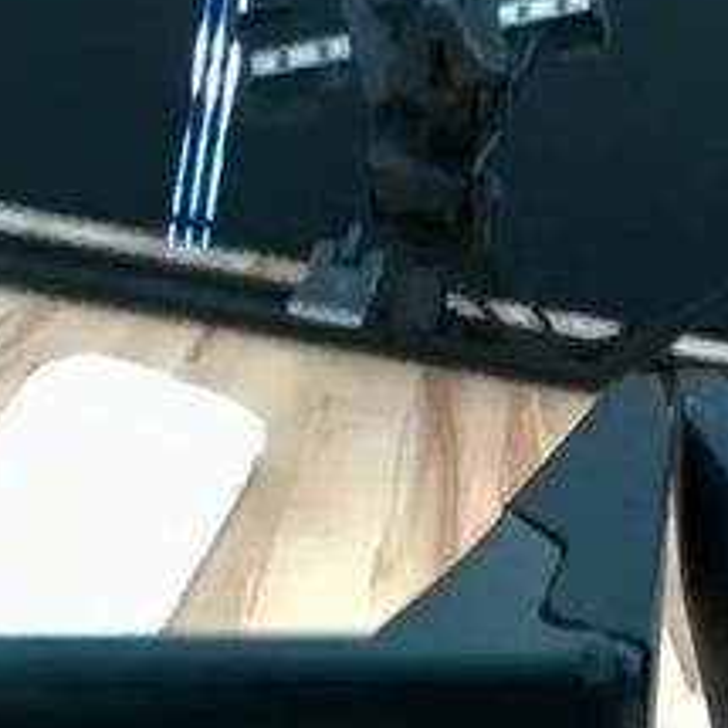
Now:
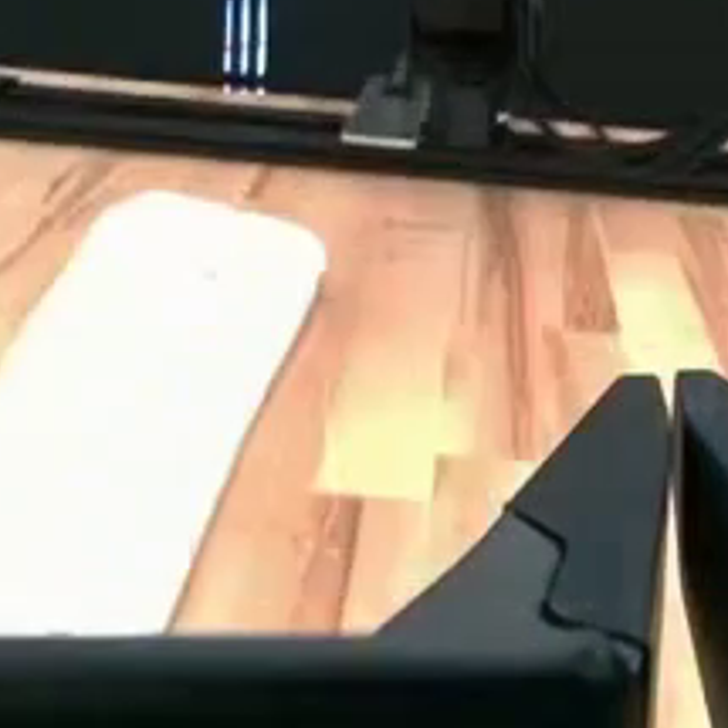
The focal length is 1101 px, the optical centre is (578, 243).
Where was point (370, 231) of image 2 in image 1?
[309, 410]
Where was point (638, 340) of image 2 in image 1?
hidden
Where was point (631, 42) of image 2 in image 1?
[581, 223]
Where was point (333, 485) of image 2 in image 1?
hidden
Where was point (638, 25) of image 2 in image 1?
[589, 208]
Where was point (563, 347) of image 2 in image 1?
hidden
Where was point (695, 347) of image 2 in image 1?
hidden
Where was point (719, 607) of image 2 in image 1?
on the gripper
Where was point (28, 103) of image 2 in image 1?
out of view
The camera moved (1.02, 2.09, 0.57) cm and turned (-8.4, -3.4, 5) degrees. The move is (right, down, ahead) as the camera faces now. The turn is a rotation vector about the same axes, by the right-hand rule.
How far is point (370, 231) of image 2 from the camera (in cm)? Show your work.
Match in image 1: (309, 410)
Lens distortion: small
With the camera's turn undone = (309, 410) rotated by (8.4, 3.4, -5) degrees = (388, 266)
Shift in y = 266 - 231 = 35 px
Pixels from centre = 266 - 243 = 23 px
Depth = (focal length * move down - pixels from centre * move ahead) / shift = (1101 * 2.09 - 23 * 0.57) / 35 = (2301.09 - 13.11) / 35 = 2287.98 / 35 = 65.4 cm
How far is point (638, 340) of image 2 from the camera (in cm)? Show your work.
Match in image 1: hidden, so can't triangulate
Estimated depth ~ 56.9 cm
